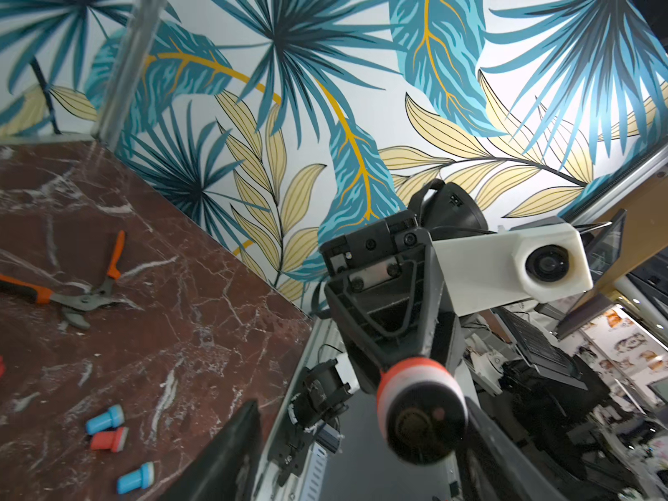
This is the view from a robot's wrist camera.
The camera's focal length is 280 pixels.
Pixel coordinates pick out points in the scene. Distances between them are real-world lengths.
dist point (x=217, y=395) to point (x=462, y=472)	21.1 inches
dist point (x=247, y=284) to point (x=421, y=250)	26.2 inches
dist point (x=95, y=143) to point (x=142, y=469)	28.2 inches
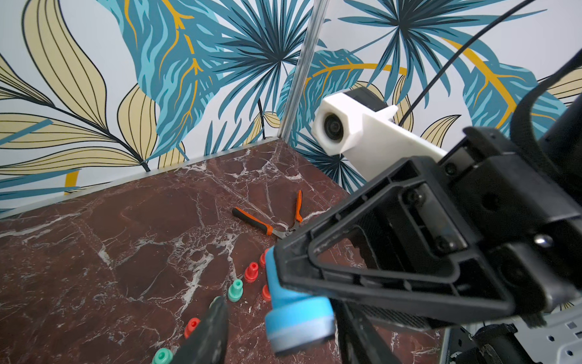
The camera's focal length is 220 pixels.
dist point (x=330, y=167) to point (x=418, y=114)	13.3 inches
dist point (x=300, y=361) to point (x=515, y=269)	15.2 inches
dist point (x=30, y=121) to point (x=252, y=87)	19.8 inches
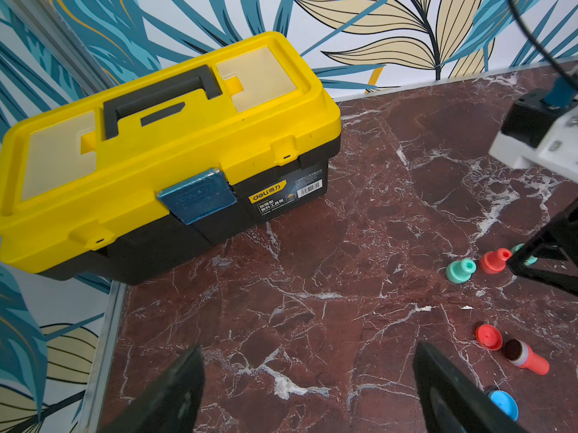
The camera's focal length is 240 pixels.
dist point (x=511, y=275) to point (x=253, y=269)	14.1 inches
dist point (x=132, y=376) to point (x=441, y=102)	26.0 inches
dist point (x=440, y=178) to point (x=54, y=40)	24.8 inches
